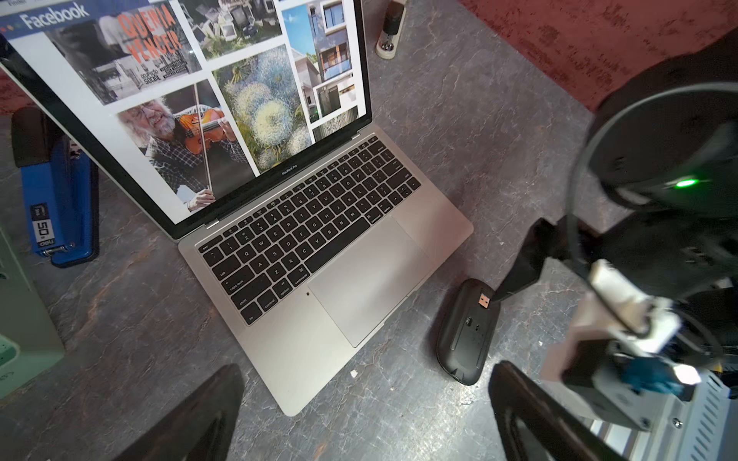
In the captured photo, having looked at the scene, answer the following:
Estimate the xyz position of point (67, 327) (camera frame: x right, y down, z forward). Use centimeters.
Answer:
(-28.9, 8.9, 25.0)

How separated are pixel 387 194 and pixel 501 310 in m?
0.204

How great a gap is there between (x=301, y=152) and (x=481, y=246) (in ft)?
0.901

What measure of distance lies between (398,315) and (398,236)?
0.301ft

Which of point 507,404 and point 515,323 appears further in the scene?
point 515,323

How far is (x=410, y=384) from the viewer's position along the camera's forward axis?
0.923ft

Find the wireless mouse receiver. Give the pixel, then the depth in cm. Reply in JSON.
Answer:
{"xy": [484, 299], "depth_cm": 30.8}

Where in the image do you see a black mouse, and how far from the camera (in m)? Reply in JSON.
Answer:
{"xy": [467, 335], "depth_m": 0.286}

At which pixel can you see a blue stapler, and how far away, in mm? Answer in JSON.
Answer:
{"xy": [60, 199], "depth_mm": 257}

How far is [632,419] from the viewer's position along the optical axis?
0.132 m

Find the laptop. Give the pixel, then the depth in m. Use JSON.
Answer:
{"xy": [359, 275], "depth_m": 0.309}

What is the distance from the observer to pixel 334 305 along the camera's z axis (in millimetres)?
291

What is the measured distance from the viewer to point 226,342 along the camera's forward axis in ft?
0.878

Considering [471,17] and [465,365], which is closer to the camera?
[465,365]

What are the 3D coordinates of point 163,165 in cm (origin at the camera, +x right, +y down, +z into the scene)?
(-19.3, -5.6, 24.6)

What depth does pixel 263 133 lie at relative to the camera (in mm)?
296

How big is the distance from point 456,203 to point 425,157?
83 mm

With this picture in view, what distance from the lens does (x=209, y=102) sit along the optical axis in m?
0.247

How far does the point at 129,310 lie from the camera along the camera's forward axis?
26.4cm

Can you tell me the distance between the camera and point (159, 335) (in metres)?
0.260

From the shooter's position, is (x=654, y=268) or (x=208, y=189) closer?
(x=654, y=268)
